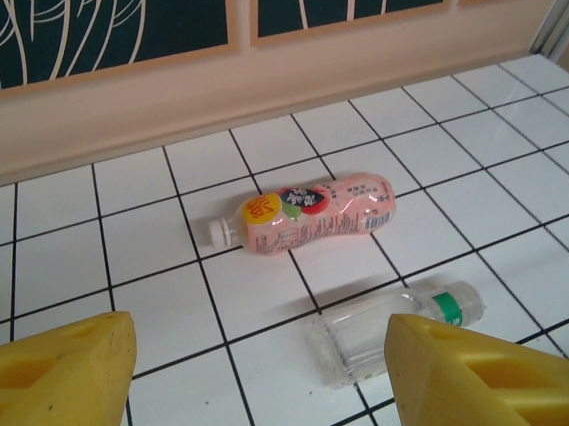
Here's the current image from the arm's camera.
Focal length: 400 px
Compute the distance along the gripper's forward axis from the finger tips to the white cap @ (219, 228). I need it in inches. Just the number.
11
I'm aiming for the white cap @ (219, 228): left or right from here?
left
